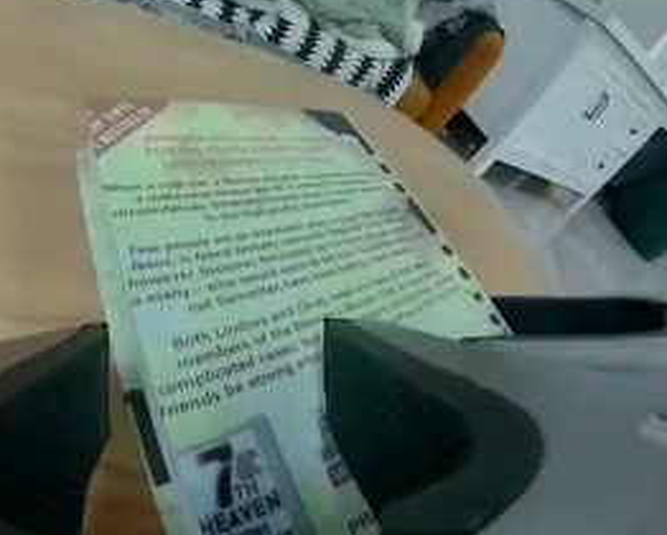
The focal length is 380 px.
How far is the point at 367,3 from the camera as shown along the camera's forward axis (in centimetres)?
70.7

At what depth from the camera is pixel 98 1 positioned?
0.723 ft

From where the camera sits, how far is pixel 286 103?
0.251 metres

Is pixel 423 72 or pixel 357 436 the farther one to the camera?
pixel 423 72

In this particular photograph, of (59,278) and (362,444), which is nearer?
(362,444)

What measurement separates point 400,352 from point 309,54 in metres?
0.700

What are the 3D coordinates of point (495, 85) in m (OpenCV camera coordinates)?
(0.638, -0.629, 1.351)

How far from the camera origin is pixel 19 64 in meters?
0.150

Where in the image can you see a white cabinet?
(604,72)

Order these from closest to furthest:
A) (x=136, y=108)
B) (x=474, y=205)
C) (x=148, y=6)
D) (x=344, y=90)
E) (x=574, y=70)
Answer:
(x=136, y=108) → (x=344, y=90) → (x=474, y=205) → (x=148, y=6) → (x=574, y=70)

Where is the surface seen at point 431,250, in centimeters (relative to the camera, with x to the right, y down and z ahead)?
(4.9, -0.7, 20.5)

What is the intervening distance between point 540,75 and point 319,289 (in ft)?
4.721

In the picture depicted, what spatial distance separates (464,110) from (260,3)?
46.49 inches

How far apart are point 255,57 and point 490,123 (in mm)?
1315

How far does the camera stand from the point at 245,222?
124 millimetres

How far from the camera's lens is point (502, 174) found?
183.9 centimetres

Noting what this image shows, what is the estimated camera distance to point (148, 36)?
23.3 centimetres

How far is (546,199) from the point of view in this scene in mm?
1979
